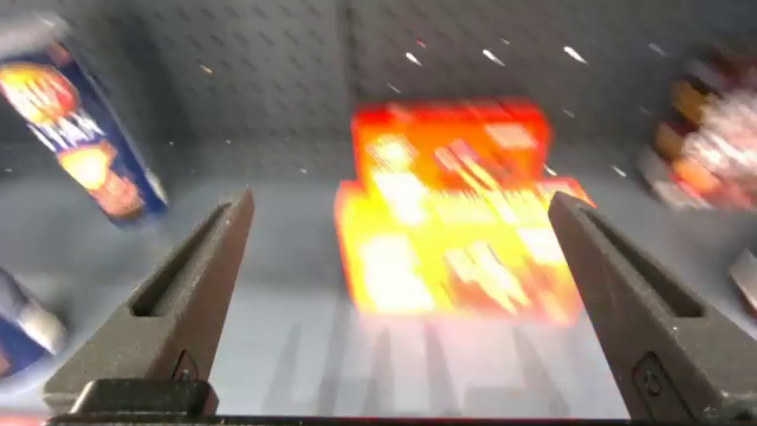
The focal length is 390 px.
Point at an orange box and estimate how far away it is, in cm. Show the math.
Location: (416, 137)
Opposite edges: (355, 149), (548, 141)
Apparent size = √((548 - 355)² + (149 - 141)²) = 193 px
Actual size ≈ 16.5 cm
Distance = focal length × actual size / apparent size = 390 × 16.5 / 193 = 33.3 cm
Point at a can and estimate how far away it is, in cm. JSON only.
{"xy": [51, 90], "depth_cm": 29.6}
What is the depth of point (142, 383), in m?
0.060
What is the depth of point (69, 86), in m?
0.302
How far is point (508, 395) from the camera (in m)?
0.255
